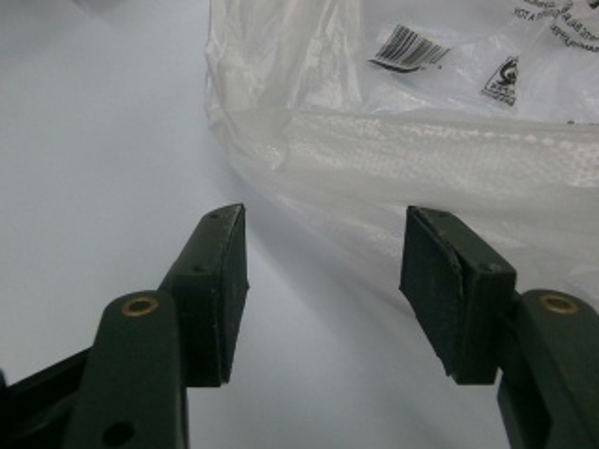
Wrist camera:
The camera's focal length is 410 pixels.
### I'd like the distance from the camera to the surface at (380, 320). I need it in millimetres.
Around 143 mm.

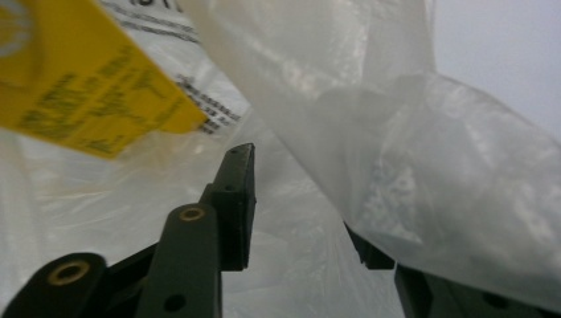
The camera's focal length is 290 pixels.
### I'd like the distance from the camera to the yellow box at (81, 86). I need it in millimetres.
Around 87 mm.

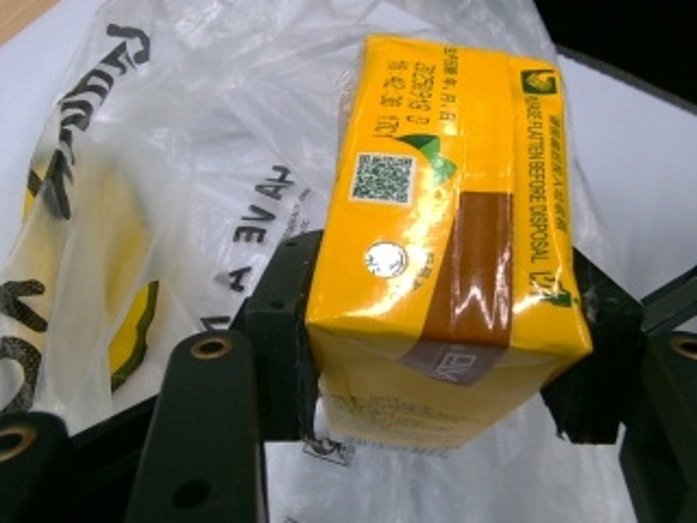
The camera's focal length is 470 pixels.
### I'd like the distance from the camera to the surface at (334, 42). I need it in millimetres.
Around 235 mm.

